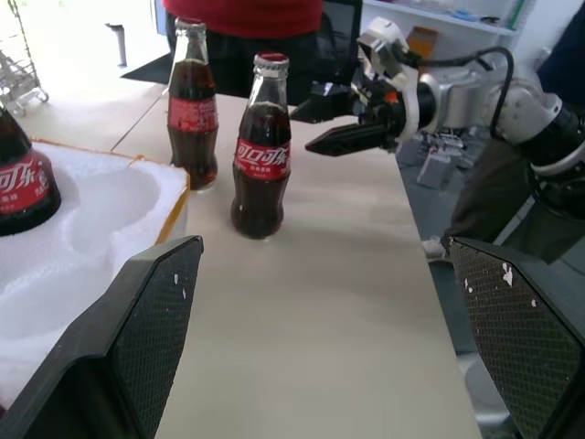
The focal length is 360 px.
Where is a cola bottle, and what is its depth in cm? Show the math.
Position in the image: (192, 123)
Endpoints: (192, 20), (192, 188)
Size in the image = 188 - 20 = 168 px
Physical size ≈ 17.4 cm
Distance from the camera = focal length * physical size / size in the image = 360 * 17.4 / 168 = 37.3 cm
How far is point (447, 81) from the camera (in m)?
0.34
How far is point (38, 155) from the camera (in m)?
0.25
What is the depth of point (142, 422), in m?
0.06
